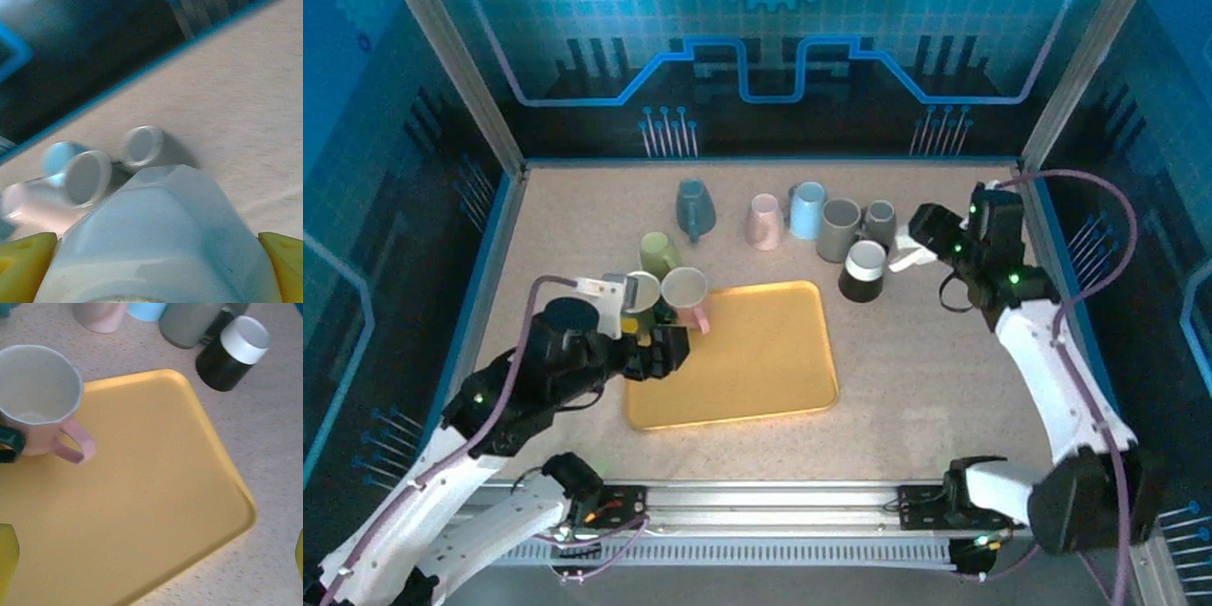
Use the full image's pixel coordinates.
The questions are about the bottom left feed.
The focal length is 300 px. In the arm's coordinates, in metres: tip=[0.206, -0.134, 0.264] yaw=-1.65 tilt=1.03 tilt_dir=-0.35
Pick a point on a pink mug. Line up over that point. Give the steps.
Pink mug: pixel (34, 399)
Spot straight below the gripper: (56, 577)
Gap right in the picture ≈ -0.055 m
Gap up in the picture ≈ 0.166 m
Picture right, in the arm's axes = (cos(yaw), sin(yaw)) = (cos(-1.65), sin(-1.65)) = (-0.079, -0.997)
Picture up, in the arm's axes = (-sin(yaw), cos(yaw)) = (0.997, -0.079)
Move = gap right × picture right + gap up × picture up = -0.055 × (-0.079, -0.997) + 0.166 × (0.997, -0.079) = (0.170, 0.042) m
Target = tip + move = (0.206, -0.134) + (0.170, 0.042) = (0.376, -0.092) m
Length of the move = √(0.170² + 0.042²) = 0.175 m
Lined up before moving (within 0.02 m)? 0.175 ≥ 0.02, so no
